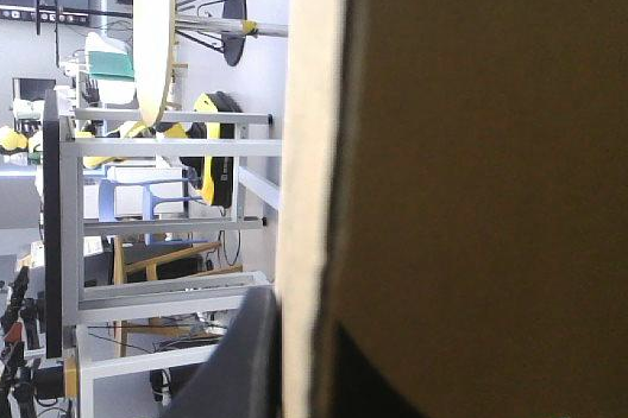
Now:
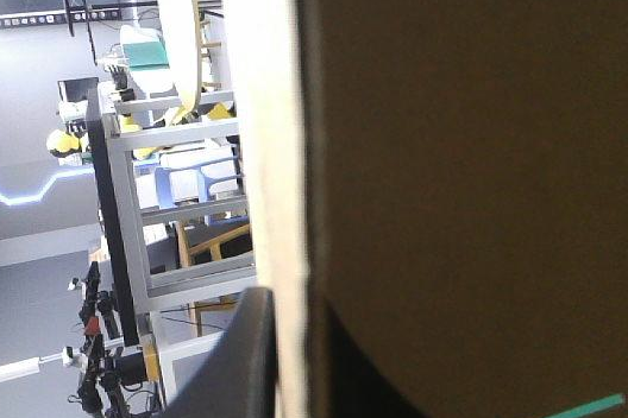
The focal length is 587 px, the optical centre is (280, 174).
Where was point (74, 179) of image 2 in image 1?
[13, 180]
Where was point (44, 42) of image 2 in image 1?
[6, 36]
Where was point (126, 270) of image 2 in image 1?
[60, 278]
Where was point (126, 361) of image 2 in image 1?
[44, 374]
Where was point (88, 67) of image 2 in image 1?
[48, 68]
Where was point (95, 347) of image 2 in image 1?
[14, 355]
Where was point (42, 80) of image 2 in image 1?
out of view
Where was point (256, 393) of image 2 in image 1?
on the gripper
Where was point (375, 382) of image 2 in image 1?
on the gripper
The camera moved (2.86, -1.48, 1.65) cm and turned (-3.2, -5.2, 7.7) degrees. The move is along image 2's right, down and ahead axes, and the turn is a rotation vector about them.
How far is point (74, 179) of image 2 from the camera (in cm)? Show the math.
Match in image 1: (13, 180)
Lens distortion: small
With the camera's turn undone = (13, 180) rotated by (3.2, 5.2, -7.7) degrees = (76, 179)
Shift in x = 76 - 74 = 2 px, too small to triangulate
Depth by eye: about 618.3 cm
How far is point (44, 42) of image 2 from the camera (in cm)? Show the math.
Match in image 1: (6, 36)
Lens distortion: small
With the camera's turn undone = (6, 36) rotated by (3.2, 5.2, -7.7) degrees = (48, 41)
Shift in x = 48 - 44 = 4 px, too small to triangulate
Depth by eye: about 586.2 cm
